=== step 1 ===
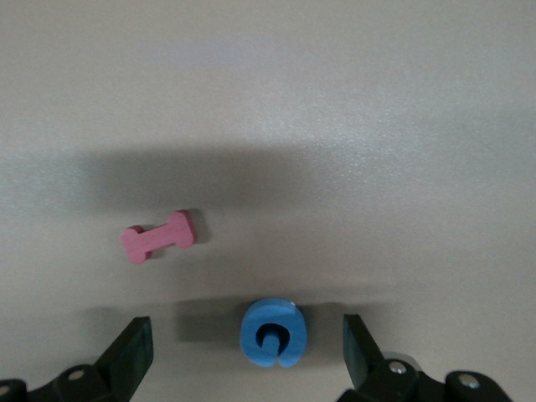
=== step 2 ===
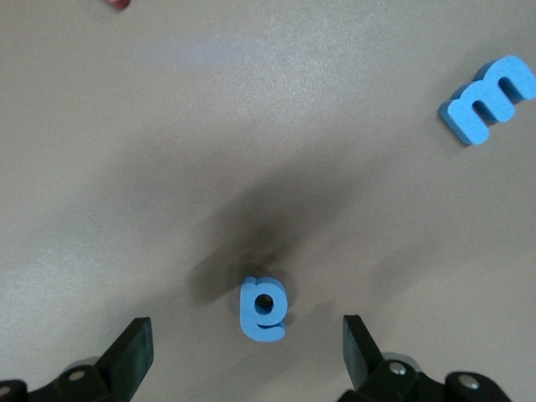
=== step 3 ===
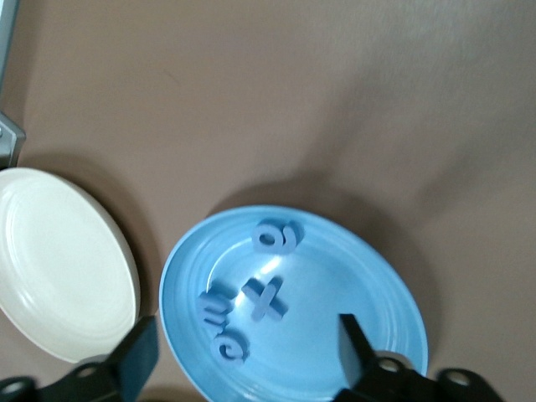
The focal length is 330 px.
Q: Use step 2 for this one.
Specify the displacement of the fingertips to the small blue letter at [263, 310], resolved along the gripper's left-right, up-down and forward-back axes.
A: right: 0.008 meters, up: 0.009 meters, back: 0.008 meters
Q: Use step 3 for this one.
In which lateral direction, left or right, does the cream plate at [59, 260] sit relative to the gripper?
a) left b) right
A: a) left
